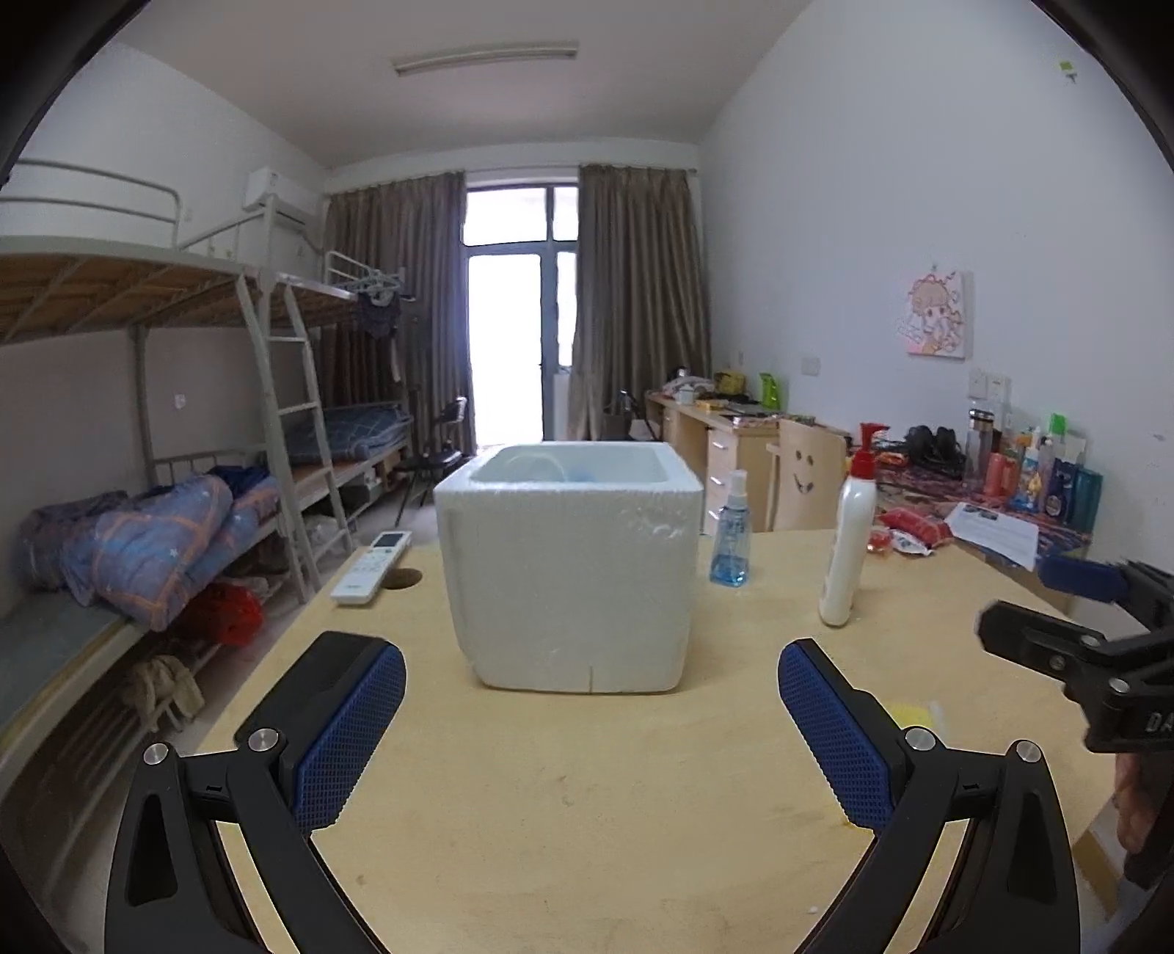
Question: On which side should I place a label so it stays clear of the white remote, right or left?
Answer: right

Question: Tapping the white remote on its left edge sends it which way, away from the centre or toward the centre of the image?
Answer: toward the centre

